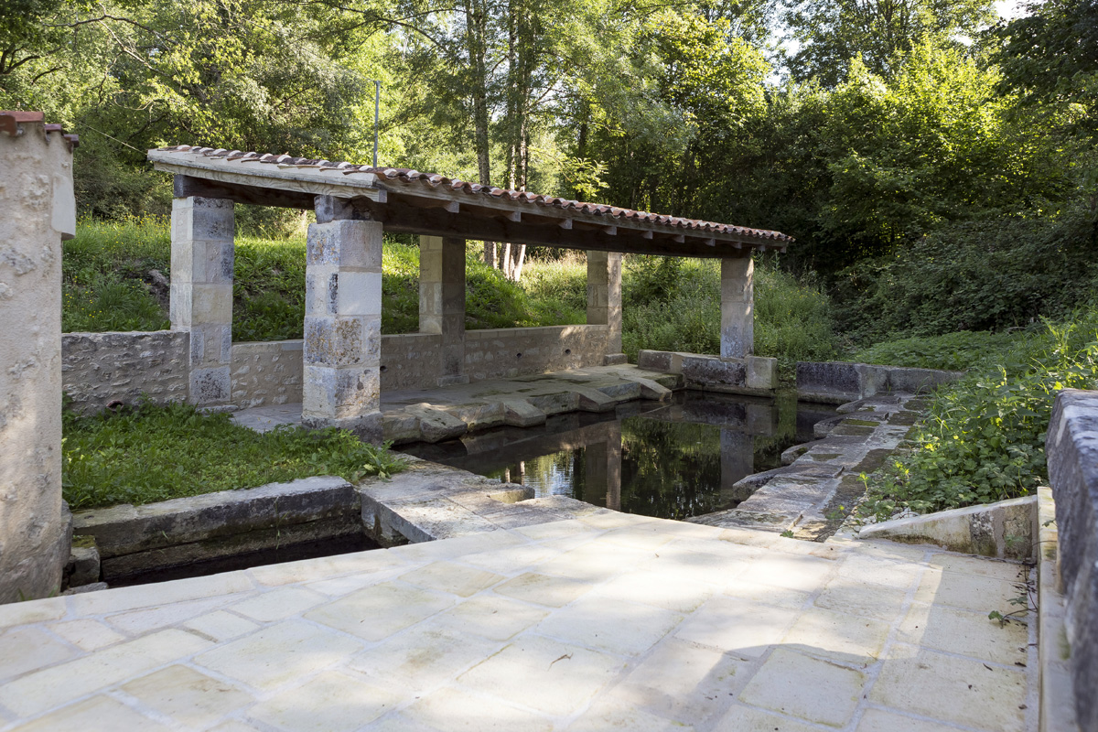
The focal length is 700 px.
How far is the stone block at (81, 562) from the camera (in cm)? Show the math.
Opposite edges: (81, 535), (81, 586)
True size ≈ 29.8 cm
Size in pixels = 586 - 535 = 51 px
Depth = focal length * true size / size in pixels = 700 * 29.8 / 51 = 409.0 cm
